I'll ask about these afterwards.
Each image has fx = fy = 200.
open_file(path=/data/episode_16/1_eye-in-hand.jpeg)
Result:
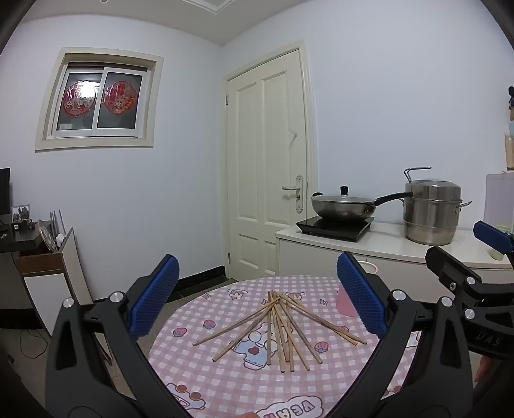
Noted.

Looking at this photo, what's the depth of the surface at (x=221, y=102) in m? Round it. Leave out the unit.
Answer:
1.8
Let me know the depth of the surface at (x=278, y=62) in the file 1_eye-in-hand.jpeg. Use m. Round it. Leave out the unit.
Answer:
1.3
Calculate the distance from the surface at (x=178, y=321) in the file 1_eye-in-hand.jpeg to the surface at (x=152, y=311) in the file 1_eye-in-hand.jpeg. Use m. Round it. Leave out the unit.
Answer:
0.4
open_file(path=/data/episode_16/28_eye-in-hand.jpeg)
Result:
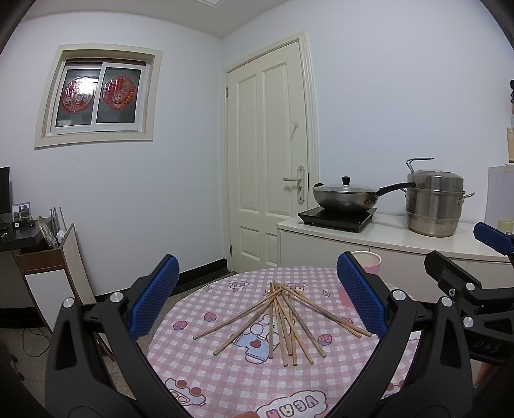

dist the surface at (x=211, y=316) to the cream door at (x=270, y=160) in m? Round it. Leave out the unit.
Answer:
1.2
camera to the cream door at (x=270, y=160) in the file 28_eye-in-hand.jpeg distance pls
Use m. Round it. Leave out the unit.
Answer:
1.5
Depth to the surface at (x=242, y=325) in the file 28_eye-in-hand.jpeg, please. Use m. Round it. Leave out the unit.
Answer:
0.3
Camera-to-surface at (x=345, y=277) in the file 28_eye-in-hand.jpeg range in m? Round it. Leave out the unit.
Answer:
0.1
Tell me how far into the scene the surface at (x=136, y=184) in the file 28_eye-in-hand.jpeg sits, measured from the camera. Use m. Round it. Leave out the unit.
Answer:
1.3
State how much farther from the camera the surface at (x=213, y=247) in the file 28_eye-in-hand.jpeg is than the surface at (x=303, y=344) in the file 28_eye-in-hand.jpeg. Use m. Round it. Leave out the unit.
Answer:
1.6
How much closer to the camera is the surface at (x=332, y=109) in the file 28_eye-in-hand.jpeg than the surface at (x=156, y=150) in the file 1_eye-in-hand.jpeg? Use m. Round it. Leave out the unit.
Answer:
0.3
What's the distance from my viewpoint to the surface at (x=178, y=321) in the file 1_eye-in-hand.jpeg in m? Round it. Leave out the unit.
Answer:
0.3
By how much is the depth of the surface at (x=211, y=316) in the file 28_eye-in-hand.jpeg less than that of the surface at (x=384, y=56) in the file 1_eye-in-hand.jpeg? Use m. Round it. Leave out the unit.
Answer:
0.4
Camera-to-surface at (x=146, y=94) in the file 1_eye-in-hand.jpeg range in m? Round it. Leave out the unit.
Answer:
1.4
